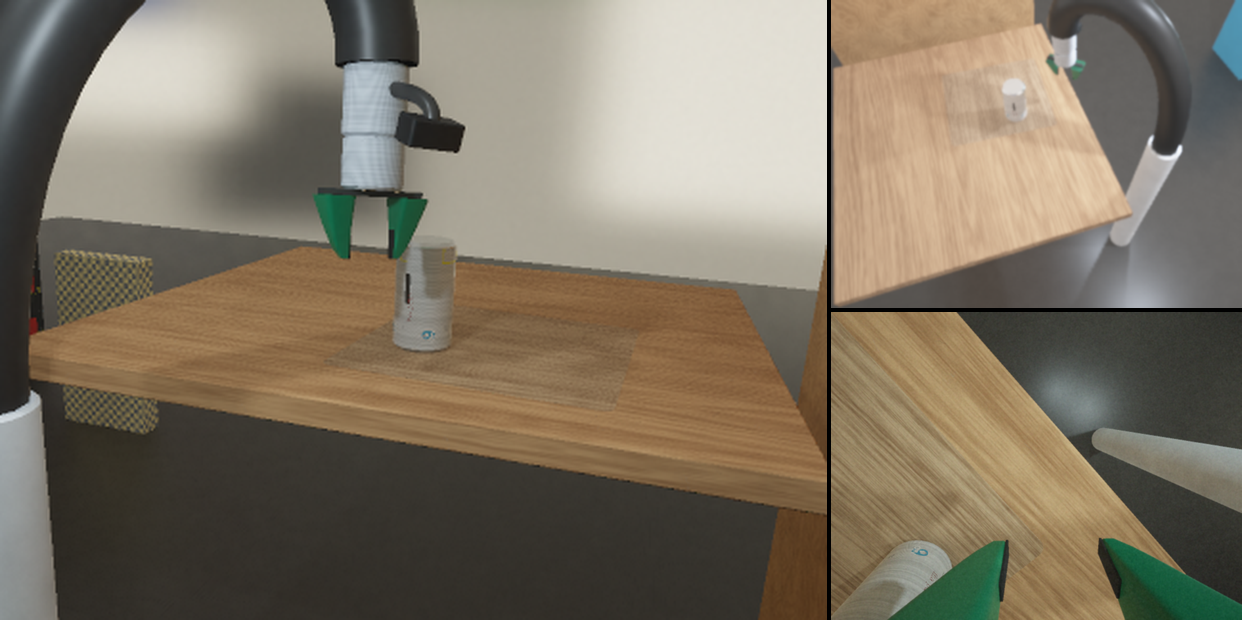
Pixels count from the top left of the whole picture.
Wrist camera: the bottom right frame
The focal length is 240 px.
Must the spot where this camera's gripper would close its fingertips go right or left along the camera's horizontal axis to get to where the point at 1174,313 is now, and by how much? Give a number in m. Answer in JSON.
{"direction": "right", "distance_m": 0.495}

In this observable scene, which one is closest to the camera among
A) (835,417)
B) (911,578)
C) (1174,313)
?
(911,578)

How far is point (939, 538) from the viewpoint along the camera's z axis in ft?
0.785

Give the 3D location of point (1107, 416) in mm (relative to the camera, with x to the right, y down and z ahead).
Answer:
(278, -195, 921)

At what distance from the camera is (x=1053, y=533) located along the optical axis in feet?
0.815

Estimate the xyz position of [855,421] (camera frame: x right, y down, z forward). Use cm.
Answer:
(-16.1, -4.0, 20.9)

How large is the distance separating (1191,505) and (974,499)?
110.1cm

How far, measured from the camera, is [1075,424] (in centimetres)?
91.7

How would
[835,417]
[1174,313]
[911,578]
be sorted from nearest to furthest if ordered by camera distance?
[911,578] < [835,417] < [1174,313]

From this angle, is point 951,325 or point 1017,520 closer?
point 951,325

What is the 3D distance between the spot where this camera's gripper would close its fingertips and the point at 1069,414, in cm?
83.6

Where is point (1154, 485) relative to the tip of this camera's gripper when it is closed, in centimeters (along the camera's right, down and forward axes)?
(49.3, 4.4, 88.6)

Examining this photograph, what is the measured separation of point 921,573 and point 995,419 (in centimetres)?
14.7

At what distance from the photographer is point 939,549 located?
0.767 feet

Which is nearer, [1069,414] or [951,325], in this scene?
[951,325]

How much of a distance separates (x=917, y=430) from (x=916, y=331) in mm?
83

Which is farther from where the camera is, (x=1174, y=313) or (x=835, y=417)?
(x=1174, y=313)

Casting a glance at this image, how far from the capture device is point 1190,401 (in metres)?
0.934

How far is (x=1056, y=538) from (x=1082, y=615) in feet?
0.342

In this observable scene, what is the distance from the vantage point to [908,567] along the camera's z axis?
19.4cm

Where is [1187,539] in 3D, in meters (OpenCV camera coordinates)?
(0.689, 0.338, 1.071)

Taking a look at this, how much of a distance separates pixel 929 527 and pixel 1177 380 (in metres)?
1.018

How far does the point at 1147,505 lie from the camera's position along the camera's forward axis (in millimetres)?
1018

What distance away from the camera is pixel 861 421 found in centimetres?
21.0

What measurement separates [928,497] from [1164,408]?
96.6 centimetres

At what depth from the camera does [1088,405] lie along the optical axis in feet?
2.972

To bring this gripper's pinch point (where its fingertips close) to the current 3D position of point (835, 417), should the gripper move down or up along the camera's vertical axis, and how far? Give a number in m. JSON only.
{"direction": "up", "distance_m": 0.081}
